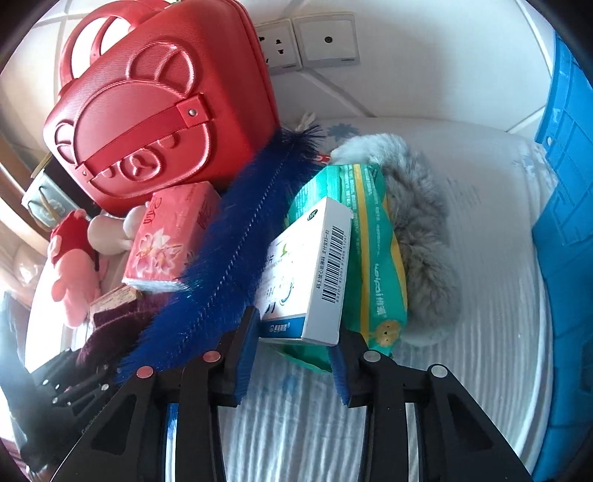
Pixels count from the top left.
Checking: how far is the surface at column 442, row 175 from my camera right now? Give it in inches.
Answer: The camera is 9 inches from the surface at column 442, row 175.
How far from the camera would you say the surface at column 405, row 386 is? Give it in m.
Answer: Looks like 0.06 metres.
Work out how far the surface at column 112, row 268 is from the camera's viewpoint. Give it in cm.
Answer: The depth is 26 centimetres.
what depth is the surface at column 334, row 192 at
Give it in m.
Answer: Estimated at 0.14 metres.
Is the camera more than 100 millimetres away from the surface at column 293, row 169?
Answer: Yes
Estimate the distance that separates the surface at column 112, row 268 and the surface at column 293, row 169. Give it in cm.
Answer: roughly 29 centimetres
